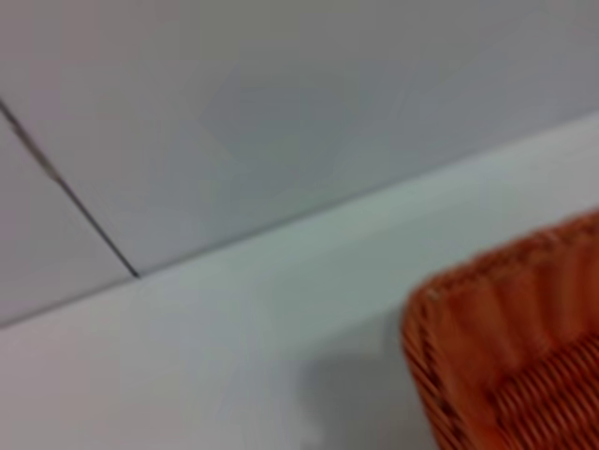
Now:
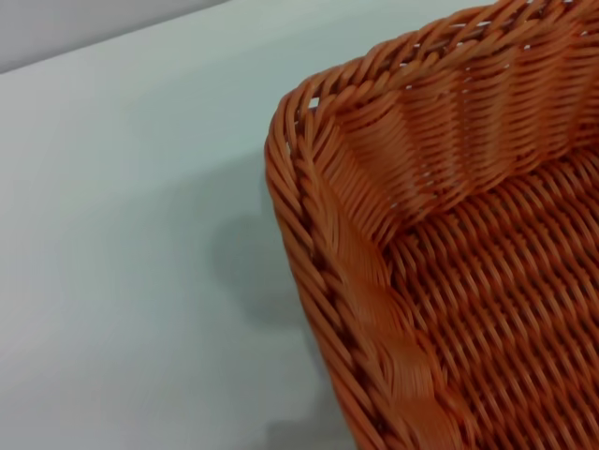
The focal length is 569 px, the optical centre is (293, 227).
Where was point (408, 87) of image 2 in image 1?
[500, 283]
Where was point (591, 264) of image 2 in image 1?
out of view
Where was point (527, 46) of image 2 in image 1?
[584, 250]
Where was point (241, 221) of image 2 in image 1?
[372, 367]
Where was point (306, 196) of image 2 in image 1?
[431, 360]
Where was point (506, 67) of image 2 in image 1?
[571, 266]
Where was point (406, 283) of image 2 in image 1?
[508, 421]
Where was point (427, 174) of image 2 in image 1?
[518, 337]
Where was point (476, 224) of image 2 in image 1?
[561, 375]
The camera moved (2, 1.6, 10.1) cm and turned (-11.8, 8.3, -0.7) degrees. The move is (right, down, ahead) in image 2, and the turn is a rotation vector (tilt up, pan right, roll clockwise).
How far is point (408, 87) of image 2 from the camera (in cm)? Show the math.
Match in image 1: (500, 283)
Lens distortion: small
Without the rotation = (500, 283) rotated by (11.8, -8.3, 0.7) degrees = (411, 167)
Shift in y = 167 − 87 = 80 px
Pixels from centre = 167 − 227 = -60 px
Depth = (focal length × move down − pixels from centre × move ahead) ÷ shift = (569 × 1.6 − (-60) × 10.1) ÷ 80 = (910.4 − (-606)) ÷ 80 = 1516.4 ÷ 80 = 19.0 cm
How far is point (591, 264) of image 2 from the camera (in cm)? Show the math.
Match in image 1: out of view, so can't triangulate
Estimated depth ≈ 23.8 cm
